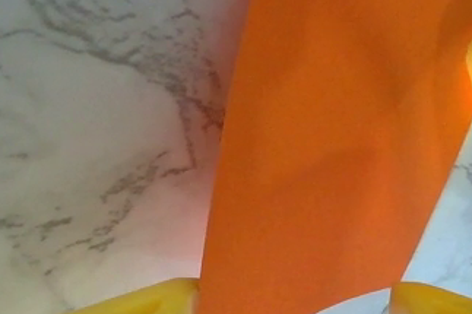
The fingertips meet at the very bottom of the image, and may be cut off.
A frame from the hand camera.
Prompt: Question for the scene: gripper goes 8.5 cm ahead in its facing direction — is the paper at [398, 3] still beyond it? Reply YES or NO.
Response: NO

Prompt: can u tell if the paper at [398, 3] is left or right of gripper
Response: right

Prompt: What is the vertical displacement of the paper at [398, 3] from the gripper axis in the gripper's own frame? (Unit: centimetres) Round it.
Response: up: 4 cm

